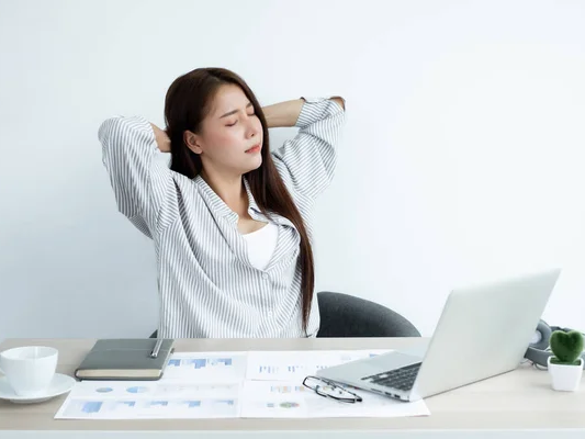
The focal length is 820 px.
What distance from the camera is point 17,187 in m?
2.65

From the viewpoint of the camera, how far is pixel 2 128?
262cm

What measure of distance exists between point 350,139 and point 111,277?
0.91 metres

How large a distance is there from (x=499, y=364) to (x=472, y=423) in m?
0.29

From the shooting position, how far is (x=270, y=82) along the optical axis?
2.64m

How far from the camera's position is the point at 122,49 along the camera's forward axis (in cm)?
259

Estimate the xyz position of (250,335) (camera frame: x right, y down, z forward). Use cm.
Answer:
(-11, 31, 222)

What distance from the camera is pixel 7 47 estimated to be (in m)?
2.59

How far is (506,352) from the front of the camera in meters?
1.60

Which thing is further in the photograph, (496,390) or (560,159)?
(560,159)

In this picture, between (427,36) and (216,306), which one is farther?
(427,36)

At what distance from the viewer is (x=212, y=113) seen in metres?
2.28

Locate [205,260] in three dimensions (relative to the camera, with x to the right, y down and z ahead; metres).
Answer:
(-0.23, 0.11, 2.22)

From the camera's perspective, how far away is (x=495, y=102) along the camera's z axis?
2.69 m

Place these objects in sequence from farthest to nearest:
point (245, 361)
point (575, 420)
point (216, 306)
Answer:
point (216, 306) > point (245, 361) > point (575, 420)

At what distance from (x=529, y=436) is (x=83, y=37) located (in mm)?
1886

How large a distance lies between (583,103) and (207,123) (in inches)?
49.7

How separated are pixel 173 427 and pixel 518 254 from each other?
1.74 metres

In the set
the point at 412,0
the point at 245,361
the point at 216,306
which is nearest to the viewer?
the point at 245,361

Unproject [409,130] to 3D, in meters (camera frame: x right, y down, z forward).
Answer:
(0.38, -0.29, 2.69)

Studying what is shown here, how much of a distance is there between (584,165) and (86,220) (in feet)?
5.42

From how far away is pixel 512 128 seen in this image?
8.86 ft

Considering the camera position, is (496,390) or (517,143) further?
(517,143)
